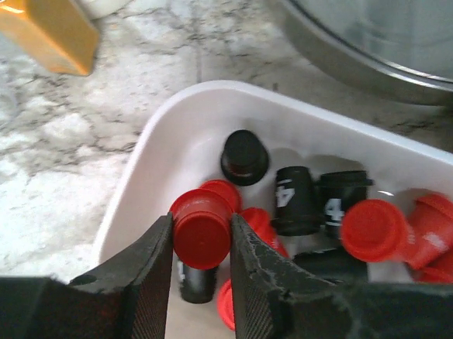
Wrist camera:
Input: Please estimate the fingertips' distance from the white container at pixel x=176, y=155. In cm, please.
Output: approx 8.5 cm
